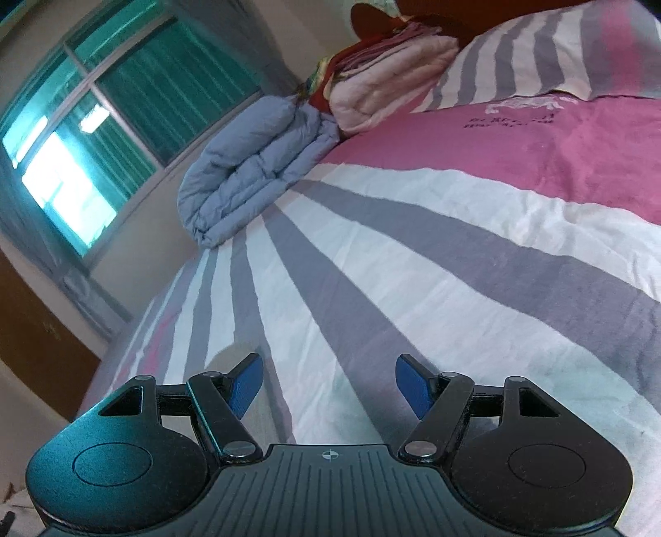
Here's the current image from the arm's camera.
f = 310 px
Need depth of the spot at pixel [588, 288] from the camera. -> 123 millimetres.
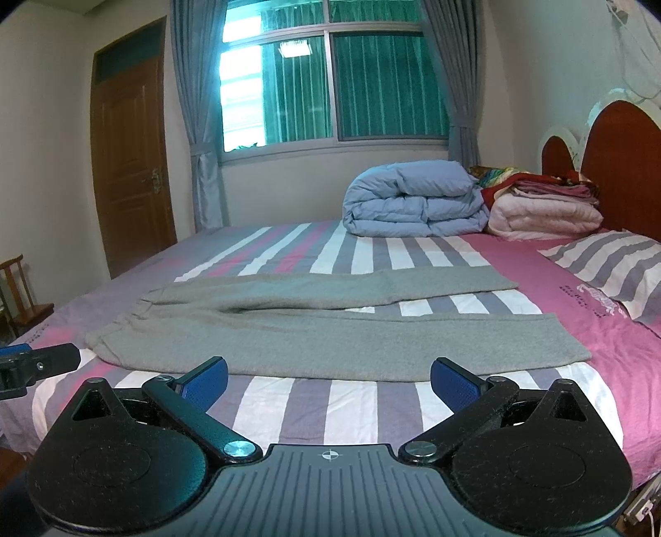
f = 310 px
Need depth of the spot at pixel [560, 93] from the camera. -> 1016 millimetres.
